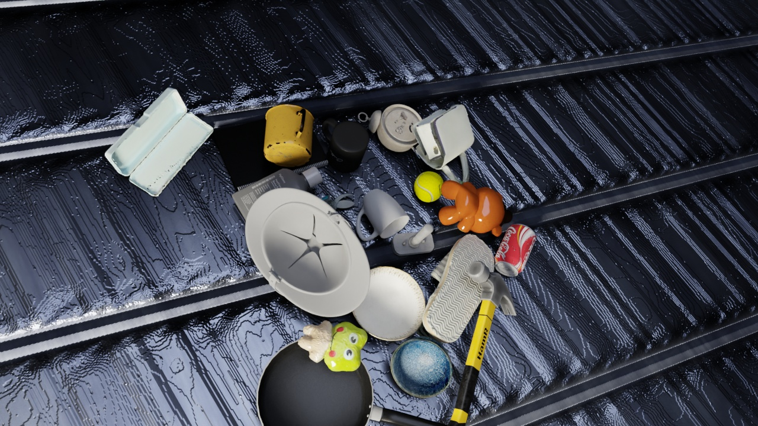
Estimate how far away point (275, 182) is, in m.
1.069
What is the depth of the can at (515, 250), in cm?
116.5
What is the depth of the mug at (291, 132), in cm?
111.0
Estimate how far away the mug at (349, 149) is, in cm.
116.9
